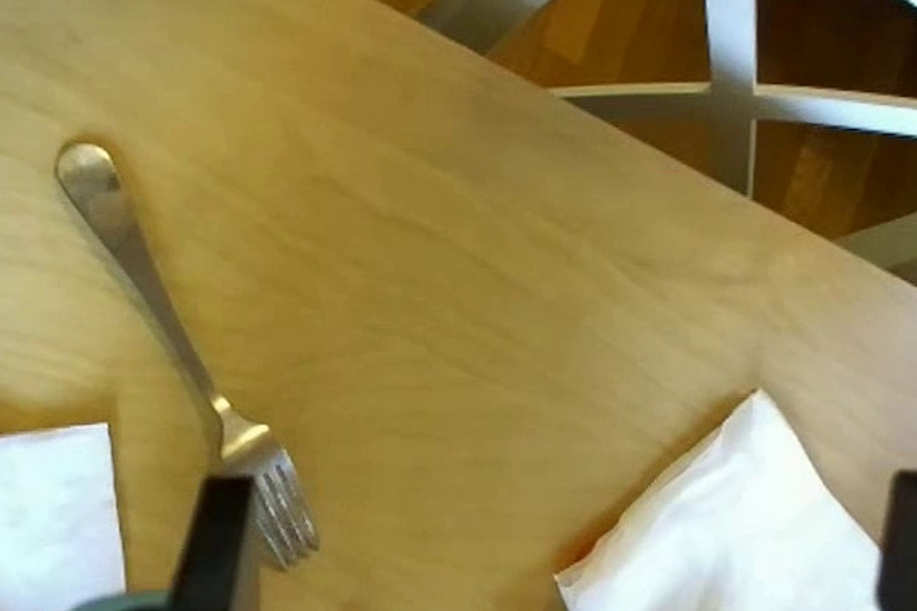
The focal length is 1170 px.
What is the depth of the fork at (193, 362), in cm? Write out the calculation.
Actual size ≈ 20.5 cm
Opposite edges: (65, 146), (307, 554)
Apparent size = √((307 - 65)² + (554 - 146)²) = 474 px
Depth = focal length · actual size / apparent size = 1170 · 20.5 / 474 = 50.6 cm
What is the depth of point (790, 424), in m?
0.623
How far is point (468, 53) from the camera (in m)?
0.553
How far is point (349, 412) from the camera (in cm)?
53.6
